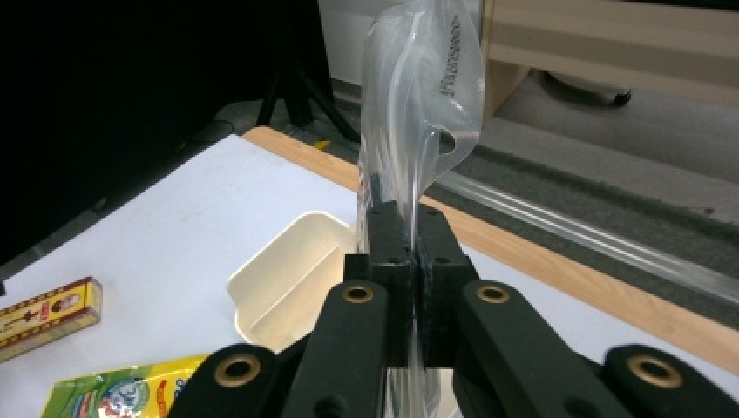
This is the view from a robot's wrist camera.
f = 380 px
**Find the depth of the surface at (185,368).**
~39 centimeters

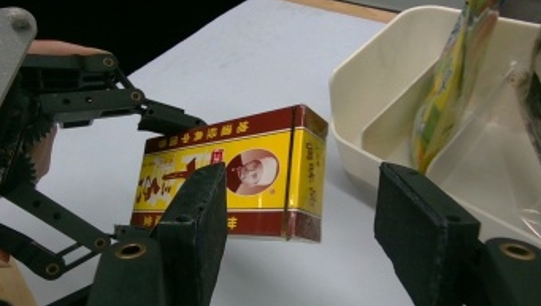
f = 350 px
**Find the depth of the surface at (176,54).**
~53 centimeters

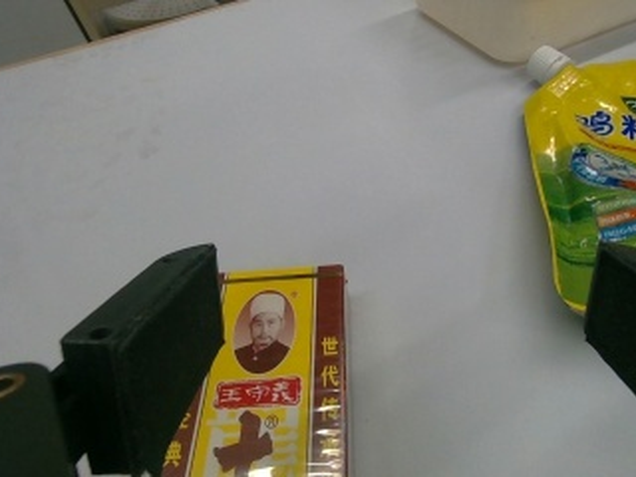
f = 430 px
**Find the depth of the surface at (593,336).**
~9 centimeters

